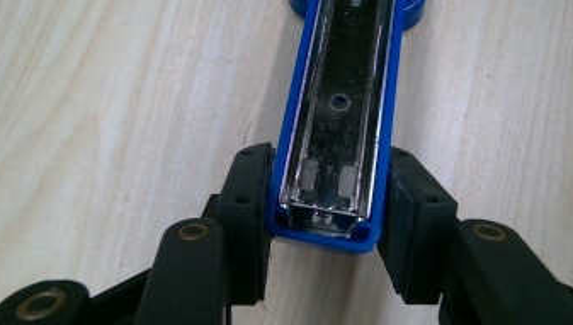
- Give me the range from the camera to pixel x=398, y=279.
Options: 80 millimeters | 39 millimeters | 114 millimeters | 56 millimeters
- 80 millimeters
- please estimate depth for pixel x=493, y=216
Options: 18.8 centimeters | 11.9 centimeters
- 11.9 centimeters
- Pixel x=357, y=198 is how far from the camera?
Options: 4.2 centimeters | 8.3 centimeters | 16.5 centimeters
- 8.3 centimeters
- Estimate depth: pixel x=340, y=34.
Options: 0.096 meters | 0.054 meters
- 0.096 meters
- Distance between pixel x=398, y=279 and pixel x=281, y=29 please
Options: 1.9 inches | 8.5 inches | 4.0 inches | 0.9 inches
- 4.0 inches
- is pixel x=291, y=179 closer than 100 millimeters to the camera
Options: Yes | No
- Yes
